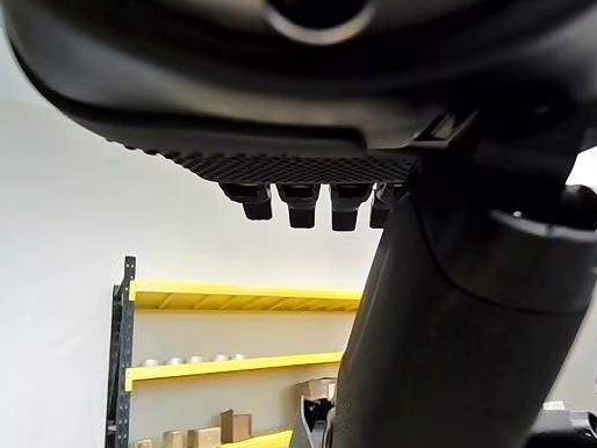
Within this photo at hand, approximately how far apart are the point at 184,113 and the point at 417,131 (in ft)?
0.131

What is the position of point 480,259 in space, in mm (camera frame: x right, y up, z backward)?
(29, -6, -54)

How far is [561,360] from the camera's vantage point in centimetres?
6.2

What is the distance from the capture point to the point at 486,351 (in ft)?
0.191

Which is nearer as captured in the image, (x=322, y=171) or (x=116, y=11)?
(x=116, y=11)

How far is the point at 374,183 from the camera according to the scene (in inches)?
4.00

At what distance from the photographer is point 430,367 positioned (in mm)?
62

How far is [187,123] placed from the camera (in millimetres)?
64

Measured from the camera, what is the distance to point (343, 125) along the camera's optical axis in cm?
6.2

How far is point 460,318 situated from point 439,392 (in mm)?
17

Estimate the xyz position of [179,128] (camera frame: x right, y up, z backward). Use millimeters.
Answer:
(-20, 16, -65)

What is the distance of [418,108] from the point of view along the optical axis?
5.7 cm

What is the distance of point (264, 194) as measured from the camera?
135 millimetres

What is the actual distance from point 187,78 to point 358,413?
2.81 inches

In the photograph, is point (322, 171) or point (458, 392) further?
point (322, 171)

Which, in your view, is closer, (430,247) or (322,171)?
(430,247)

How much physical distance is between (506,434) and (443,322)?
3.1 centimetres

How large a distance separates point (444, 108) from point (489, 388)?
2.00 inches

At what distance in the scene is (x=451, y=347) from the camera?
0.060 meters

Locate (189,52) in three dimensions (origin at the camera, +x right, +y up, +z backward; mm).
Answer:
(-15, 24, -54)
